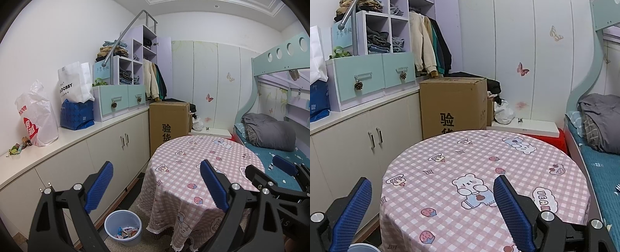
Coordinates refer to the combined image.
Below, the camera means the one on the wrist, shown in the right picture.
depth of the surface at 575,44 (m) = 1.51
the surface at 565,142 vs the bare tabletop at 523,160 depth delta (m) = 1.02
the surface at 335,104 z distance from camera (m) = 0.86
deeper object, the surface at 545,24 vs the surface at 408,105 = surface at 545,24
